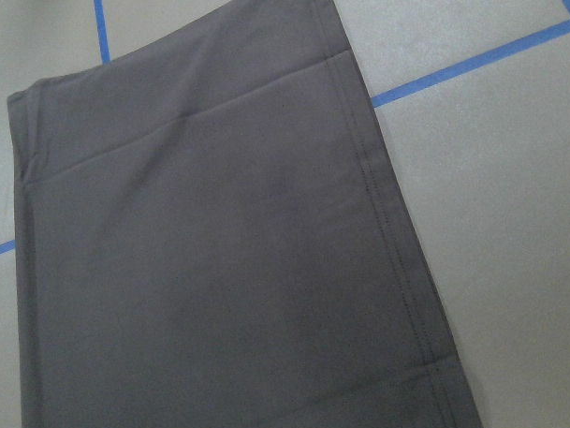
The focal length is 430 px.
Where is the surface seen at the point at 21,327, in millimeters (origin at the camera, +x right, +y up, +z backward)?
(-246, -106, -402)

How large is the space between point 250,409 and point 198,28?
1.145 ft

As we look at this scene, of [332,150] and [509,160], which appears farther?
[332,150]

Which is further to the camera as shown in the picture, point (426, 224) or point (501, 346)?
point (426, 224)

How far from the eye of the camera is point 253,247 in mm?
349

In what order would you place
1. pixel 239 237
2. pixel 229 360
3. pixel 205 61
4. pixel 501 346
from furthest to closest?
pixel 205 61, pixel 239 237, pixel 229 360, pixel 501 346

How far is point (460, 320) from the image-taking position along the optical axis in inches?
11.44

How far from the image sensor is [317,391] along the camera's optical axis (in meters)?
0.306

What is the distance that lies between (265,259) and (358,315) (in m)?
0.084

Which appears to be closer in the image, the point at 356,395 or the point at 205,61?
the point at 356,395

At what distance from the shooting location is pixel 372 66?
1.171ft

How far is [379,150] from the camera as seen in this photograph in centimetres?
33.7

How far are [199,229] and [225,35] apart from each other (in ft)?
0.624

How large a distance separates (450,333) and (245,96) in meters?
0.255

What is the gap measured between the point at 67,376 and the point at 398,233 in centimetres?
30.4

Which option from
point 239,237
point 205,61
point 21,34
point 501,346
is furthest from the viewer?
point 21,34

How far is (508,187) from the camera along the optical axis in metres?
0.301

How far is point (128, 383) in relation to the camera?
1.161ft

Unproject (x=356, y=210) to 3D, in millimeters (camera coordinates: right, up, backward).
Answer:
(54, 3, -330)

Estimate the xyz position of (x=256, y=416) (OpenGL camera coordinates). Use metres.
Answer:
(-0.020, -0.148, -0.315)

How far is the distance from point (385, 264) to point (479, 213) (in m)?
0.074

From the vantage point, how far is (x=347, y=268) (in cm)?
32.1

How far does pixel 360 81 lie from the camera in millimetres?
357
